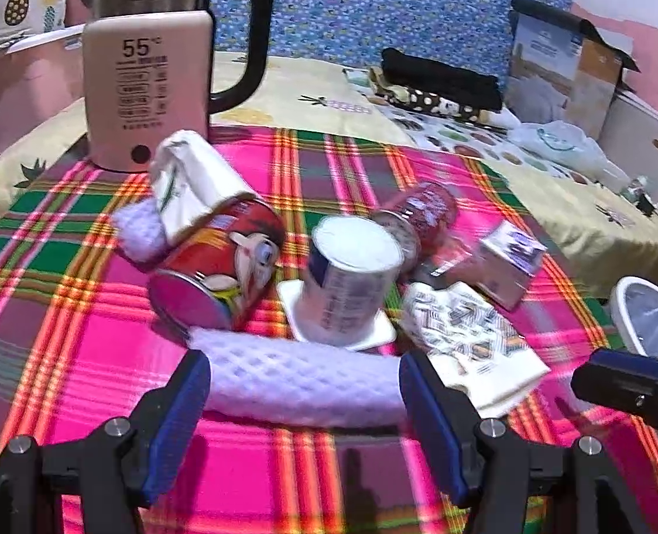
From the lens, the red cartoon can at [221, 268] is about 17.3 cm away.
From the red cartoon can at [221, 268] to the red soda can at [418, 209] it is 14.8 cm.
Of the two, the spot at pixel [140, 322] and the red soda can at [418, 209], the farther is the red soda can at [418, 209].
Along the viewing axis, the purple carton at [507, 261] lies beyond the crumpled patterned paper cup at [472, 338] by 4.8 cm.
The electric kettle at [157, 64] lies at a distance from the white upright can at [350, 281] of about 26.0 cm.
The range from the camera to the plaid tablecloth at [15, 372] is 13.6 cm.
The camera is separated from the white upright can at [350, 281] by 17.7 cm.
